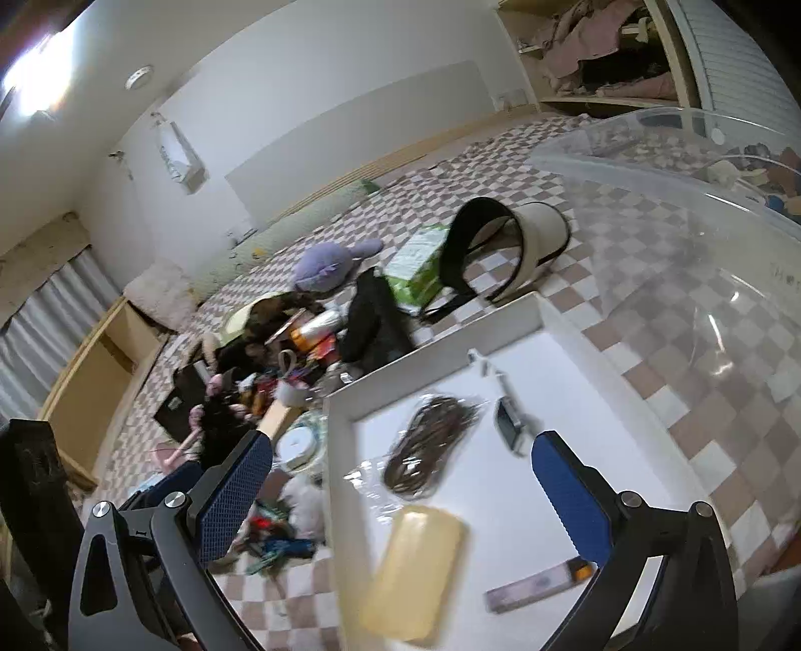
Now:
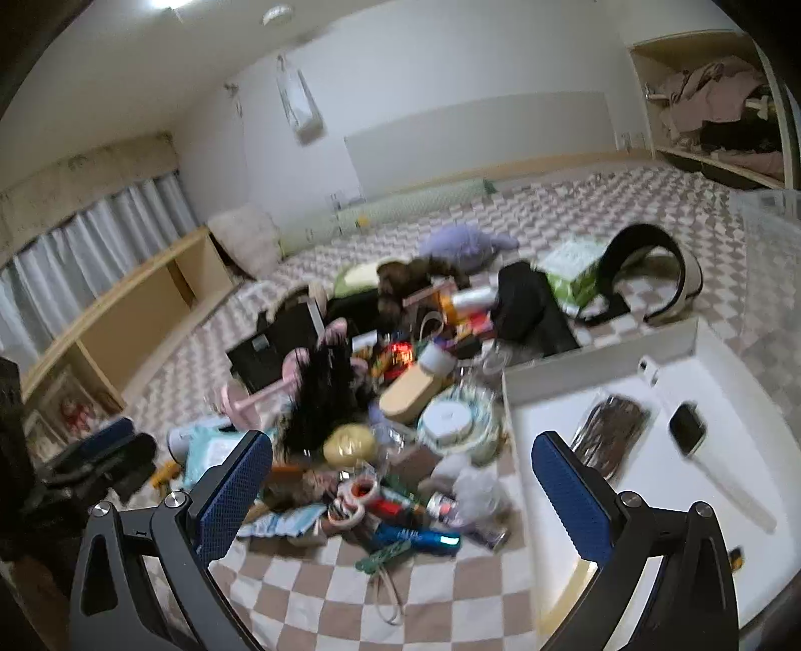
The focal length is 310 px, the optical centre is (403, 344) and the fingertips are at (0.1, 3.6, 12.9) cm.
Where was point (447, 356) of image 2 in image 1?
[299, 386]
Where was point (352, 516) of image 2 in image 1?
[242, 534]
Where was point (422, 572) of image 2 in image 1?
[294, 572]
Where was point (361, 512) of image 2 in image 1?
[247, 530]
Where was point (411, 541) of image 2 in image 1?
[282, 549]
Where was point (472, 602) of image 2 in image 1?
[328, 595]
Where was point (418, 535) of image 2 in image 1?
[288, 544]
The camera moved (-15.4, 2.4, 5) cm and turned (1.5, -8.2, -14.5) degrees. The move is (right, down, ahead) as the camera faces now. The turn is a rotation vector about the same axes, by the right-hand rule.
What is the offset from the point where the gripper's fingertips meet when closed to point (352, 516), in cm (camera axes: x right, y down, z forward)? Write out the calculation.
In image 1: (242, 534)
Lens distortion: too large to triangulate
Depth by eye: about 25.1 cm
Right of the camera: about -4.7 cm
Down from the camera: about 15.8 cm
From the fingertips = (right, down, depth) - fingertips = (-4.7, 15.8, 25.1) - (0.1, 3.6, 12.9) = (-4.8, 12.2, 12.2) cm
Would the fingertips close on that exact spot? no
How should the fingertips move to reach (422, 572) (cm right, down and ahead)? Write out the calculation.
In image 1: (294, 572)
Lens distortion: too large to triangulate
Depth by eye: about 20.9 cm
Right of the camera: about 1.6 cm
Down from the camera: about 19.2 cm
From the fingertips = (right, down, depth) - fingertips = (1.6, 19.2, 20.9) - (0.1, 3.6, 12.9) = (1.5, 15.6, 8.0) cm
Would the fingertips close on that exact spot? no
